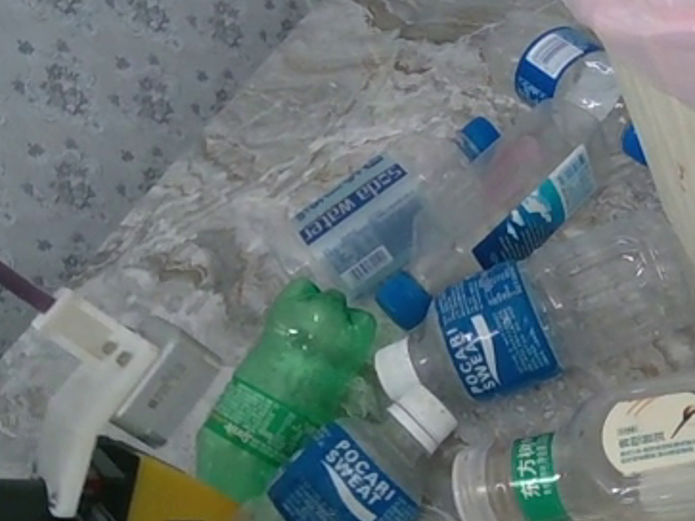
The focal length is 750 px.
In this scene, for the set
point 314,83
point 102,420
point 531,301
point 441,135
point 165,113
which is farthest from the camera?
point 165,113

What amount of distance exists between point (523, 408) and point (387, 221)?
0.14 meters

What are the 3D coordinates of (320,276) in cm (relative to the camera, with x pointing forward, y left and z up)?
(46.1, 1.5, -1.0)

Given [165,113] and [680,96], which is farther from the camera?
[165,113]

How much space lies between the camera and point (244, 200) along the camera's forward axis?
0.63m

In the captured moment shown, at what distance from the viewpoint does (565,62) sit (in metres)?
0.46

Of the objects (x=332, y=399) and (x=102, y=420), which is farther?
(x=332, y=399)

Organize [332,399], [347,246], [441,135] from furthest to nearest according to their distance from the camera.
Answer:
[441,135] → [347,246] → [332,399]

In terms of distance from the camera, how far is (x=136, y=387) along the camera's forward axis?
0.912ft

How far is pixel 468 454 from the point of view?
0.33 metres

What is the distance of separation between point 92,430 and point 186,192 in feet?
1.45

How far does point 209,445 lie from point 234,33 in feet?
1.76

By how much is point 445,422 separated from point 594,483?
9.0 centimetres

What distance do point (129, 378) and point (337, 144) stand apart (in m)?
0.38

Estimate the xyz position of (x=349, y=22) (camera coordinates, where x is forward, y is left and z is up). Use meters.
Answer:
(0.749, -0.004, 0.232)

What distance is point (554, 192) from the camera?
416mm

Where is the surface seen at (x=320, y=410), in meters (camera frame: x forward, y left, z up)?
(0.410, 0.014, -0.083)

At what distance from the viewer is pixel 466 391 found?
0.36 meters

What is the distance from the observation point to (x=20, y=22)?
676 mm

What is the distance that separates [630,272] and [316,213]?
0.677 feet

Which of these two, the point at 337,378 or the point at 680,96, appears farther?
the point at 337,378

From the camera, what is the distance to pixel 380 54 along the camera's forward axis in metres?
0.68

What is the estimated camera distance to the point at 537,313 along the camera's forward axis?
347 millimetres
